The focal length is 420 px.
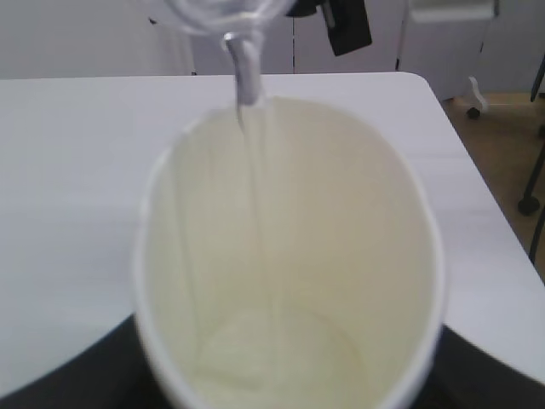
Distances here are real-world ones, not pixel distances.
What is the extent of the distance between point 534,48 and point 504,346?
6.398ft

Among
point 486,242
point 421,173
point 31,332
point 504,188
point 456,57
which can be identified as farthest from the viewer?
point 456,57

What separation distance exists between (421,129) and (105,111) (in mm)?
355

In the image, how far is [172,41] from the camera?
4.686 ft

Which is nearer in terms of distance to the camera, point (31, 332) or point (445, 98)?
point (31, 332)

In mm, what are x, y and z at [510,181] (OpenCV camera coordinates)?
(864, -32, 1534)

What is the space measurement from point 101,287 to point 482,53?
189.8 centimetres

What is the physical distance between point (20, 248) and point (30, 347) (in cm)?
9.5

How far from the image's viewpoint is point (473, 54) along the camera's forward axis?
1.77 metres

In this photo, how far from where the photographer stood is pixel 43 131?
0.46 m

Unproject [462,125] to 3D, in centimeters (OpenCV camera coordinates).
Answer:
(83.0, -28.3, 184.0)

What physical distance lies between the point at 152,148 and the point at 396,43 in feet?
4.92

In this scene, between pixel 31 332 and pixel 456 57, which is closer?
pixel 31 332

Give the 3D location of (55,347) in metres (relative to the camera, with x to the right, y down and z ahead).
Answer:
(-0.131, 0.094, 0.255)

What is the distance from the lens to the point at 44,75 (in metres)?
0.75

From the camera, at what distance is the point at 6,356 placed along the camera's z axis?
9.87 inches

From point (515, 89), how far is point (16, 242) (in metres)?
2.11

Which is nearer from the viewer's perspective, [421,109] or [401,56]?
[421,109]

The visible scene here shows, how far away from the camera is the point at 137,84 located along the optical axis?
21.44 inches

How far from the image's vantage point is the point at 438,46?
1722 mm

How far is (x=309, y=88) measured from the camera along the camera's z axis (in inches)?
20.54

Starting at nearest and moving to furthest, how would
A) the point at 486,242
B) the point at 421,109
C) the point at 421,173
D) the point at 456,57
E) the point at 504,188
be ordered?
the point at 486,242 < the point at 421,173 < the point at 421,109 < the point at 504,188 < the point at 456,57

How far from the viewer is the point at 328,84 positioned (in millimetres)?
527
